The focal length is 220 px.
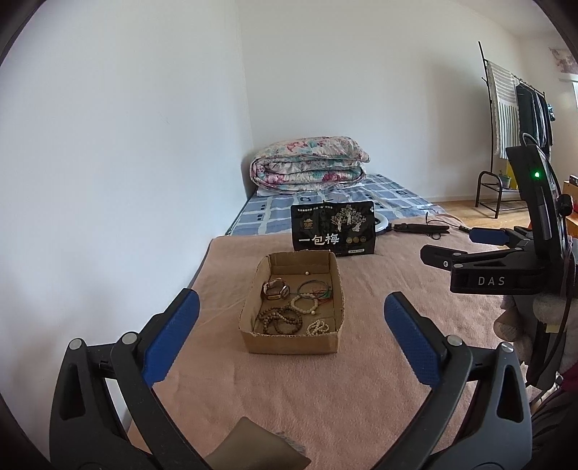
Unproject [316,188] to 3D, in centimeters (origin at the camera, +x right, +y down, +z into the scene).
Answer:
(16.8, -24.6, 136.8)

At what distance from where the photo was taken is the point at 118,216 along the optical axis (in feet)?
1.04

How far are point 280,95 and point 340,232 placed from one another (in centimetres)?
145.2

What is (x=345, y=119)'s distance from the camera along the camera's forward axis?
5.371 feet

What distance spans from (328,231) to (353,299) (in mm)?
220

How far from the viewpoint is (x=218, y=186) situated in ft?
2.90

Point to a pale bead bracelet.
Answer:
(304, 306)

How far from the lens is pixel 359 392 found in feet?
0.83

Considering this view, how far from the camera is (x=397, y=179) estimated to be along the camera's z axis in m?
1.83

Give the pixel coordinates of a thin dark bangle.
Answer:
(313, 289)

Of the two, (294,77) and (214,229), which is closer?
(214,229)

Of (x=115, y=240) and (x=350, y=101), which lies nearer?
(x=115, y=240)

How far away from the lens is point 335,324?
1.262 ft

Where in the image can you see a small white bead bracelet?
(318, 328)

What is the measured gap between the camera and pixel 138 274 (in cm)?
36.1

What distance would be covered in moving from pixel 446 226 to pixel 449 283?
0.32m

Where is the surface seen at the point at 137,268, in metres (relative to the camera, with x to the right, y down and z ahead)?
(-0.301, 0.081, 0.362)

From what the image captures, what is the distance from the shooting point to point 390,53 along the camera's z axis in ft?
4.47

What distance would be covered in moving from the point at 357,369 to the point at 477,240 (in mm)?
261

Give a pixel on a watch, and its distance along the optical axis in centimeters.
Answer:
[275, 290], 50.3 centimeters

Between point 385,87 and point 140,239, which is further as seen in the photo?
point 385,87
